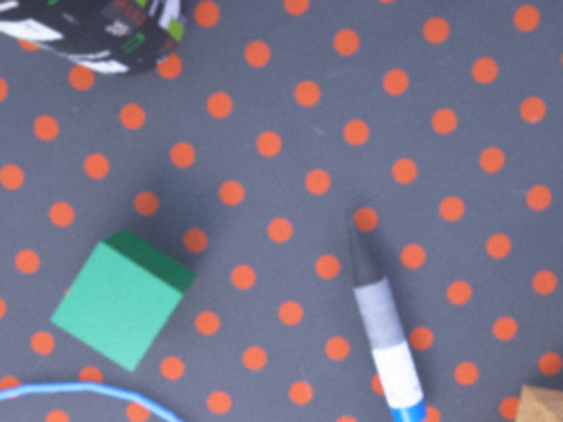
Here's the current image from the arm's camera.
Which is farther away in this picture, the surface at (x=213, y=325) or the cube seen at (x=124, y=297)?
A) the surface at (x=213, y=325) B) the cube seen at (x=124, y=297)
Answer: A
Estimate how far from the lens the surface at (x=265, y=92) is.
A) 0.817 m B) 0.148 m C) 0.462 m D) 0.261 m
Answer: D
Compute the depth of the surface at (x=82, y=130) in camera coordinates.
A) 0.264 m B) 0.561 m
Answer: A
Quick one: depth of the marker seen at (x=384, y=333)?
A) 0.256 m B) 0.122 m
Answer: A
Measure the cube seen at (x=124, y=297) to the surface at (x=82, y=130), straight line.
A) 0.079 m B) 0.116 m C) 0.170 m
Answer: A
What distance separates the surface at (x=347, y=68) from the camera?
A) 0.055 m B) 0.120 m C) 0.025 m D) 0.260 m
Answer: D
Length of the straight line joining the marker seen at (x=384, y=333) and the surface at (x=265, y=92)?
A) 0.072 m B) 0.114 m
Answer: B
